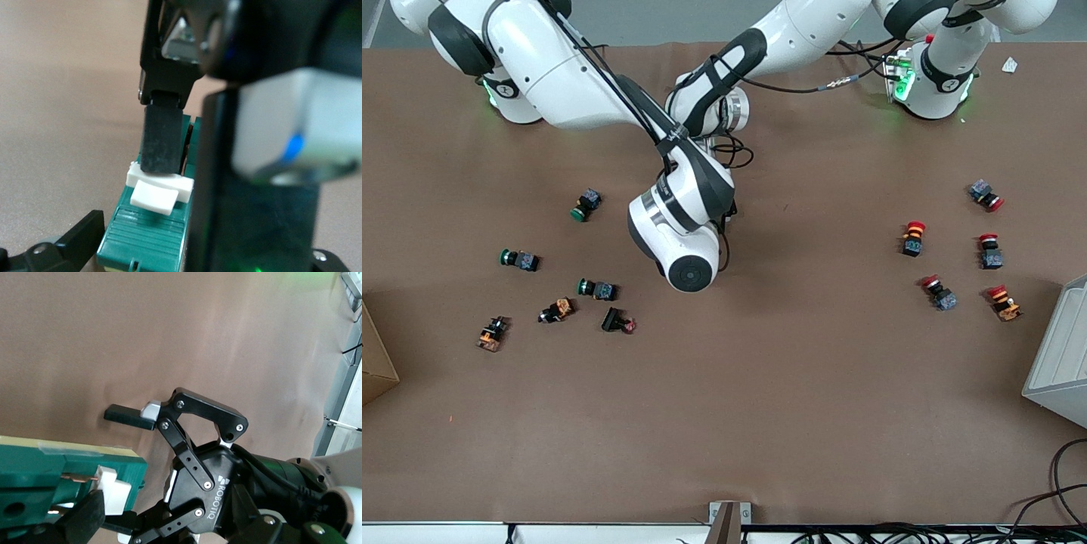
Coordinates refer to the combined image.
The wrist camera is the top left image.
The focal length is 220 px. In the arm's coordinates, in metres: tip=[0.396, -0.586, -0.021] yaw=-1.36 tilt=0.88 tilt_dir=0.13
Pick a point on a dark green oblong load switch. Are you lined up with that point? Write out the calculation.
Dark green oblong load switch: at (144, 232)
Spot straight below the gripper: (169, 221)
Offset right in the picture ≈ -0.013 m
Offset up in the picture ≈ -0.025 m
Picture right, in the arm's axes = (cos(yaw), sin(yaw)) = (cos(-1.36), sin(-1.36)) = (0.209, -0.978)
Picture up, in the arm's axes = (-sin(yaw), cos(yaw)) = (0.978, 0.209)
Move = offset right · picture right + offset up · picture up = -0.013 · (0.209, -0.978) + (-0.025) · (0.978, 0.209) = (-0.027, 0.007) m
Target = tip + move = (0.396, -0.586) + (-0.027, 0.007) = (0.369, -0.579) m
Distance to move = √((-0.027)² + 0.007²) = 0.028 m
Lined up (within 0.02 m)? 0.028 ≥ 0.02, so no
